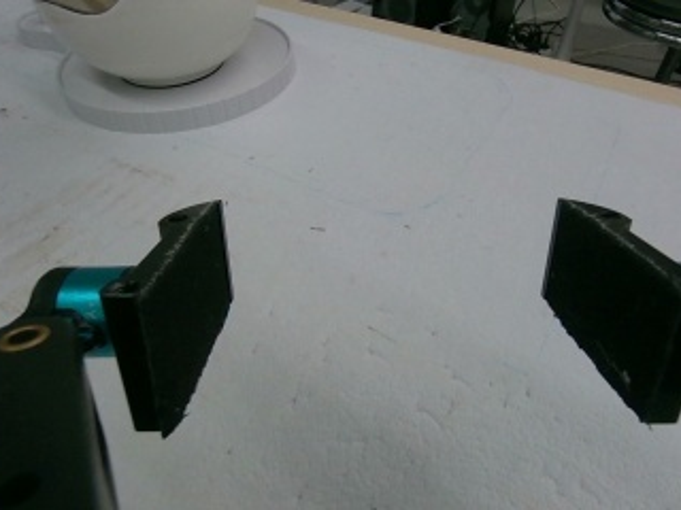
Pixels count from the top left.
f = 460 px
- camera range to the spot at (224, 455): 6 in.
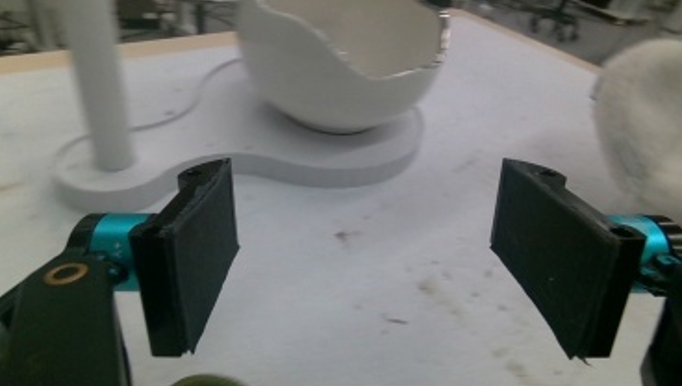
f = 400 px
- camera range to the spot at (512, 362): 7 in.
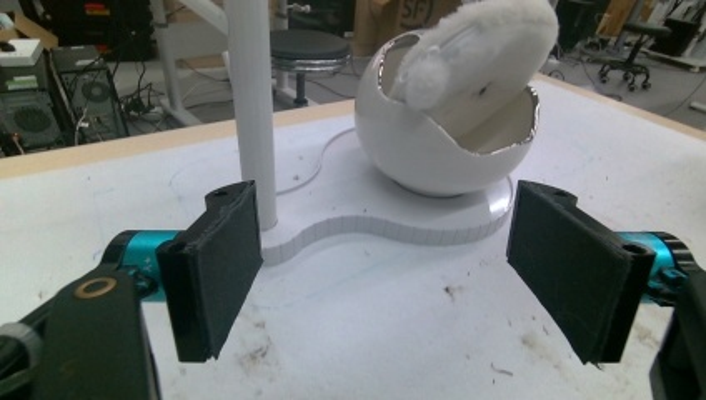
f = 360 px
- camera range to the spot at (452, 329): 8 in.
